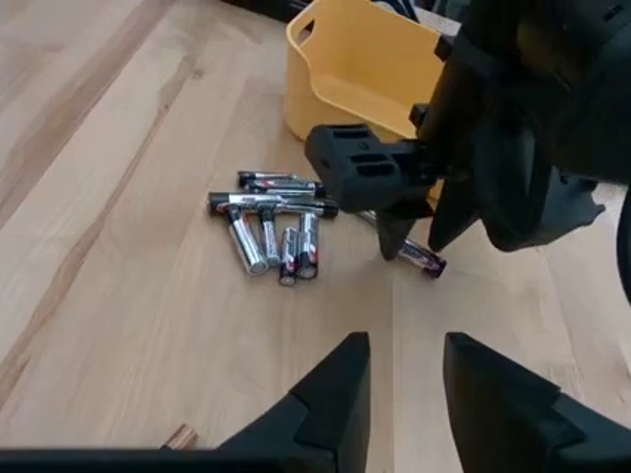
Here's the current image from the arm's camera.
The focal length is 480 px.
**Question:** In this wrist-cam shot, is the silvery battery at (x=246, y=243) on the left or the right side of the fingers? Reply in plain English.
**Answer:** Aligning the TCP with the silvery battery at (x=246, y=243) requires a shift to the left.

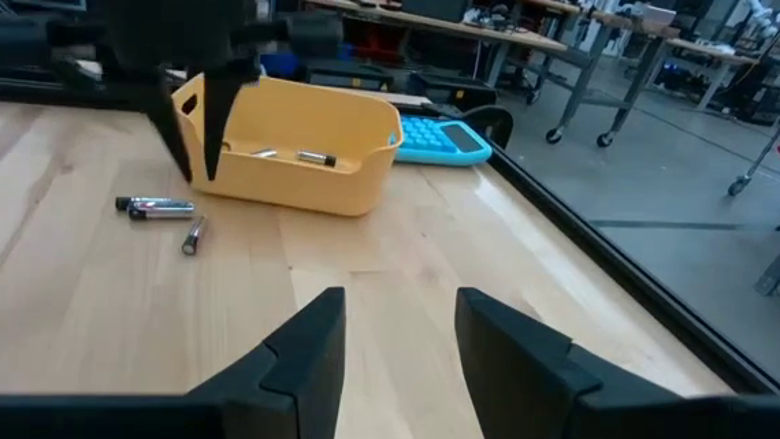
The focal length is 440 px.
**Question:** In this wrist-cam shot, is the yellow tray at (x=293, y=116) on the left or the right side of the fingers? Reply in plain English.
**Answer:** Aligning the TCP with the yellow tray at (x=293, y=116) requires a shift to the left.

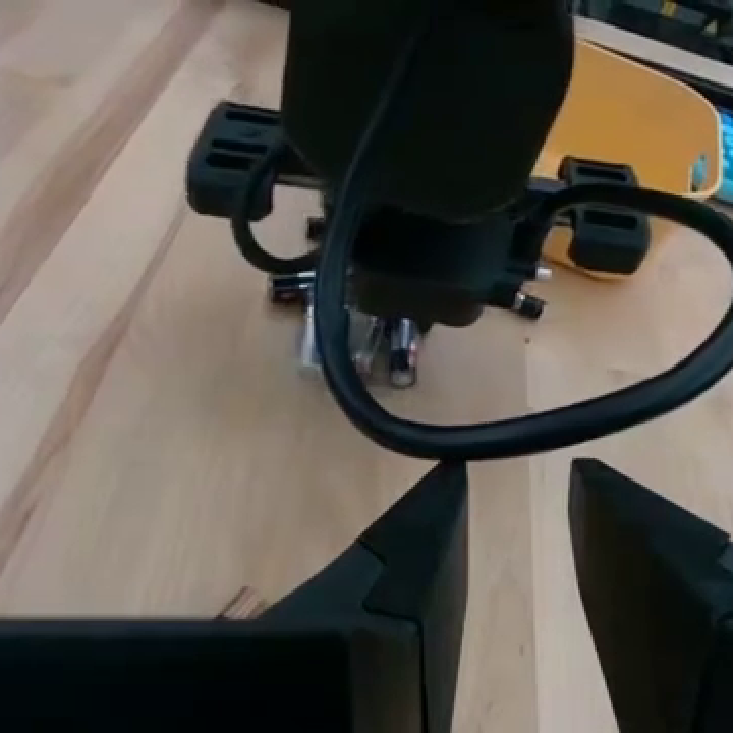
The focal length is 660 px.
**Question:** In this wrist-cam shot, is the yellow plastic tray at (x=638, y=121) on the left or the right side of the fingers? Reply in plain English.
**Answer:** Aligning the TCP with the yellow plastic tray at (x=638, y=121) requires a shift to the right.

